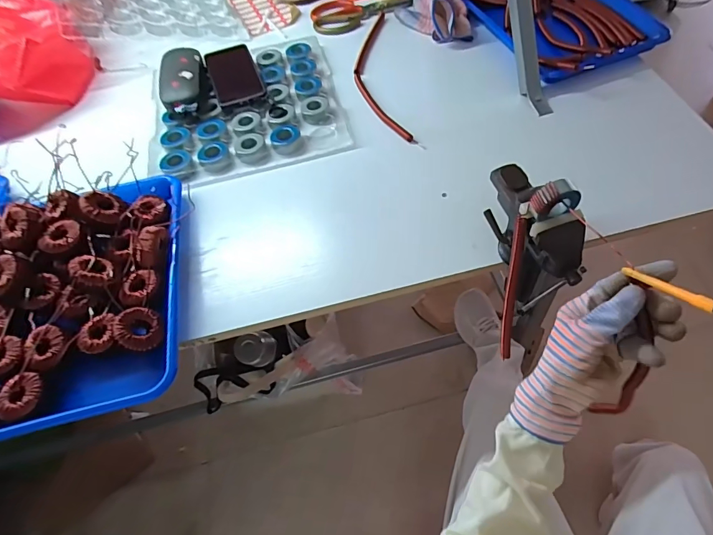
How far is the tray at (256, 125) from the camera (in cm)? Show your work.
Edge pixels: (150, 141), (353, 141)
Real size ≈ 33.3 cm
Apparent size = 353 - 150 = 203 px
Focal length ≈ 410 px
Distance = focal length × real size / apparent size = 410 × 33.3 / 203 = 67.3 cm
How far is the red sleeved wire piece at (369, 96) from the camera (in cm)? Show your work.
Edge pixels: (380, 13), (412, 144)
Real size ≈ 22.9 cm
Apparent size = √((412 - 380)² + (144 - 13)²) = 135 px
Distance = focal length × real size / apparent size = 410 × 22.9 / 135 = 69.5 cm
